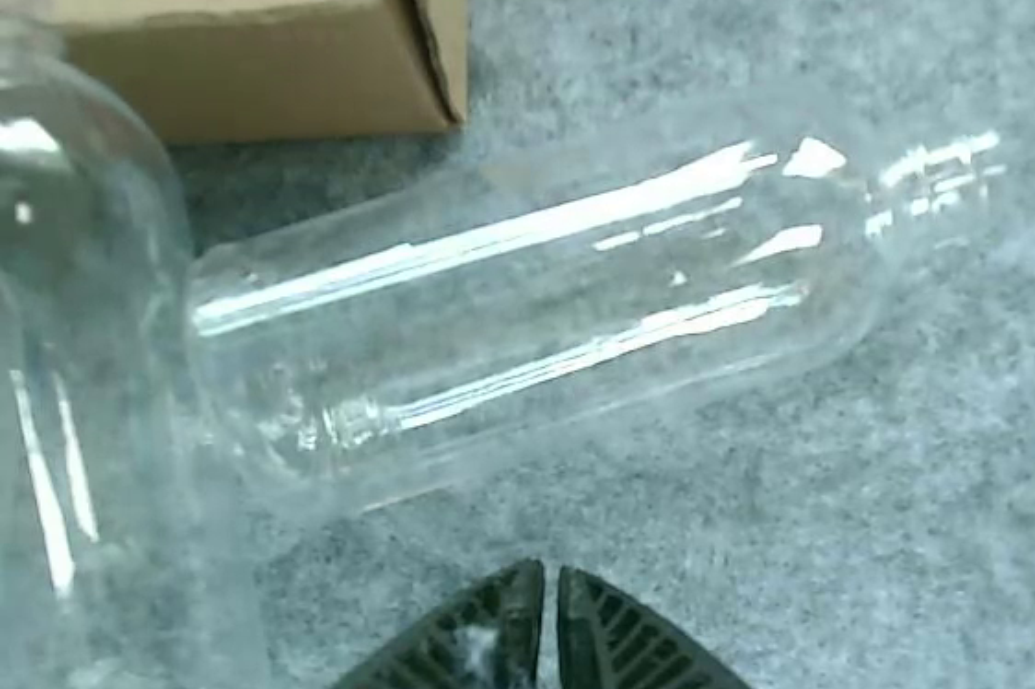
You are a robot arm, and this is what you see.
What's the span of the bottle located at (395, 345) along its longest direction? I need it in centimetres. Approximately 14 centimeters.
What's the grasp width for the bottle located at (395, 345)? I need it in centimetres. Approximately 5 centimeters.
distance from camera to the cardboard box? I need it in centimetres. Approximately 12 centimeters.
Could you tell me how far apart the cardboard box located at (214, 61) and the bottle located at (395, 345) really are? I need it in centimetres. Approximately 5 centimeters.
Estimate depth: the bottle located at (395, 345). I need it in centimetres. Approximately 14 centimeters.
